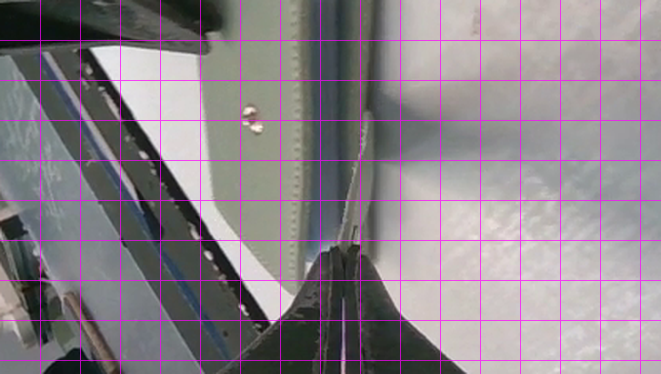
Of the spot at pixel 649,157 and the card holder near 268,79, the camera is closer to the spot at pixel 649,157.
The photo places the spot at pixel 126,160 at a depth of 0.394 m.
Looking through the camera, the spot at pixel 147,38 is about 0.199 m away.
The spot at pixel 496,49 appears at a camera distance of 0.147 m.
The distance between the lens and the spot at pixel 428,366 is 0.086 m.
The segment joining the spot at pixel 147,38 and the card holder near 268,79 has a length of 0.042 m.
